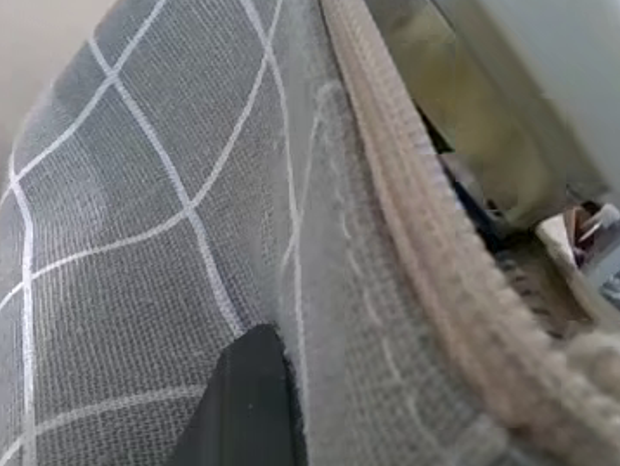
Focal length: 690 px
Could you tell me how far apart the grey plaid pouch seen at (134,284) and the spot at pixel (82,123) really are?
Answer: around 5.1 cm
The spot at pixel (350,115) or the spot at pixel (220,217), which one's closer?
Answer: the spot at pixel (350,115)
What's the length of the vector from the spot at pixel (350,115) to the spot at pixel (99,212)?
Answer: around 7.6 cm
Is distance camera to the grey plaid pouch seen at (134,284) smaller than 20 cm? Yes or no?
Answer: yes
For the spot at pixel (186,71) and the spot at pixel (45,425), how much farther from the camera is the first?
Answer: around 3.7 cm
What depth does the camera see the spot at pixel (82,123) at?
Answer: around 15.0 cm
What distance is the spot at pixel (99,212) from the camera at?
Answer: around 13.1 cm
